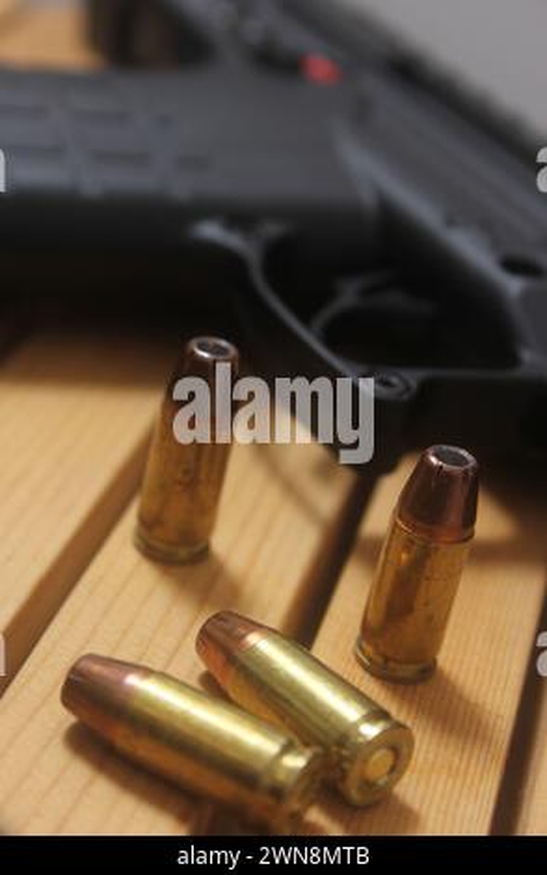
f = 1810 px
est. distance the cartridge rim at pixel (x=374, y=758) to the copper bullet tip at pixel (x=441, y=494): 3 cm
gripper opening for the brass cartridge at pixel (x=196, y=740): 1 cm
the brass cartridge at pixel (x=196, y=740) size along longest axis: 3 cm
